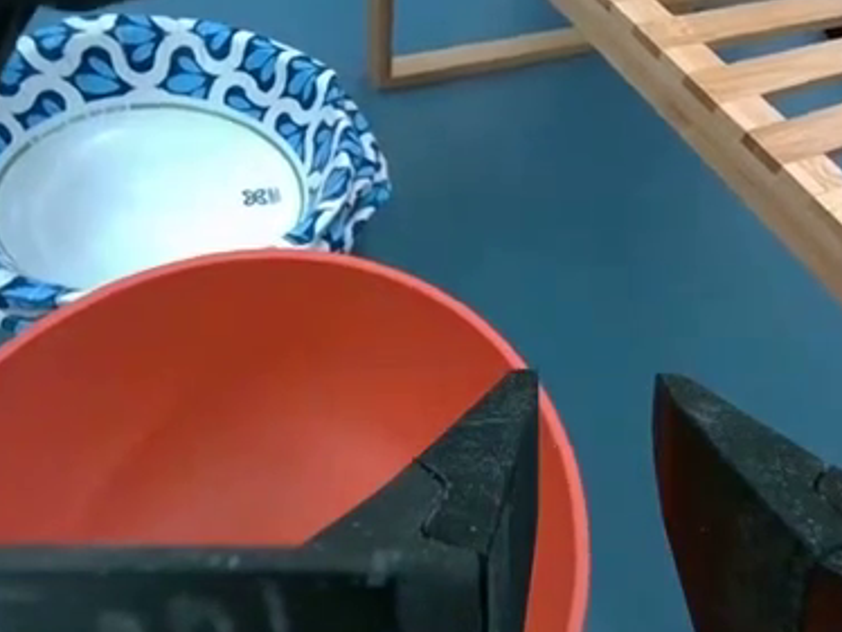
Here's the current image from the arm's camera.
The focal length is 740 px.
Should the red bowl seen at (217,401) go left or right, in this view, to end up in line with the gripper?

Right.

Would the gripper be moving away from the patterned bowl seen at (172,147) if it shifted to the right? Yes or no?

Yes.

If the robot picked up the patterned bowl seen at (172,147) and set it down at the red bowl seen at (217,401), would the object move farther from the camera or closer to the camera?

Closer.

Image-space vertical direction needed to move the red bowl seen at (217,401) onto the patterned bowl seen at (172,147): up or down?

Up.

